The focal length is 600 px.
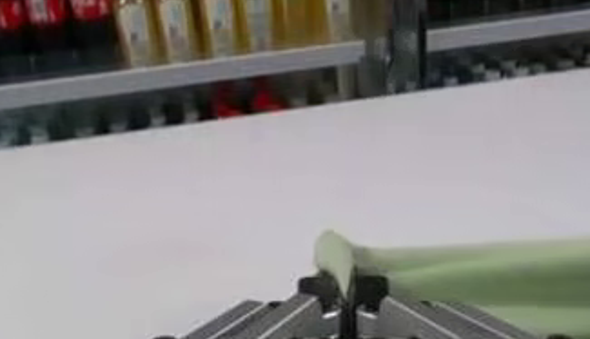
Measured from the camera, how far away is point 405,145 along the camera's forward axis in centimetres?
48.2

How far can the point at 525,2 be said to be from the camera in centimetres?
115.3

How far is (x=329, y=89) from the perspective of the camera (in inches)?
51.33

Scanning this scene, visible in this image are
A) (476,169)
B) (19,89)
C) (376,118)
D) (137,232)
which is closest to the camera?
(137,232)

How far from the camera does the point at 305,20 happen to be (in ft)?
3.57

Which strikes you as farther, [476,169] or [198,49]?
[198,49]

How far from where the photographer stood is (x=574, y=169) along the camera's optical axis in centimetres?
41.9

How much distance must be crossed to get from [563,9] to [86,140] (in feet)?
3.23

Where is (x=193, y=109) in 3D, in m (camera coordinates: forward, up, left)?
(1.261, 0.127, 0.213)

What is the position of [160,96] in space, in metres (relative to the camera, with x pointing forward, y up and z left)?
(1.310, 0.160, 0.293)

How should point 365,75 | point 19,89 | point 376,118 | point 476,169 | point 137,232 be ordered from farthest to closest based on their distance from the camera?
point 365,75
point 19,89
point 376,118
point 476,169
point 137,232

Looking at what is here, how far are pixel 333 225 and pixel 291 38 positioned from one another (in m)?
0.76

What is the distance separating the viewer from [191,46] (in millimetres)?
1056

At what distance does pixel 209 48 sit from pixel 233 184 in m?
0.67

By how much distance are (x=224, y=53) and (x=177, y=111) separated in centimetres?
25.6

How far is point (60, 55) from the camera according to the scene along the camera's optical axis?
1.03 m

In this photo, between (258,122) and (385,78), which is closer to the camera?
(258,122)

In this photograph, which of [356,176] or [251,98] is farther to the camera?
[251,98]

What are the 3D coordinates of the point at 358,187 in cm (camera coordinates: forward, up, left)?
(42.5, -1.2, -4.5)

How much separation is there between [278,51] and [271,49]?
18mm

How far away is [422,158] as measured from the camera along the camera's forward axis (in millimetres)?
459

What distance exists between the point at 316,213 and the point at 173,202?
0.10m

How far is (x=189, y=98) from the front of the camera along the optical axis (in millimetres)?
1293
